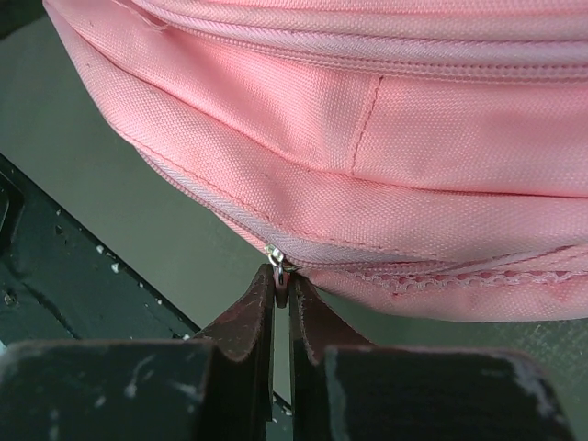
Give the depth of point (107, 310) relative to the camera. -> Roughly 0.223 m.
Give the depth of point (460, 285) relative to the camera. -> Roughly 0.121 m.
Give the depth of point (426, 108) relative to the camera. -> Roughly 0.095 m.
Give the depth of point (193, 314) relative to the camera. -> Roughly 0.199 m.
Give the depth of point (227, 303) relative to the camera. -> Roughly 0.190 m.
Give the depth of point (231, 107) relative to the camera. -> Roughly 0.107 m.
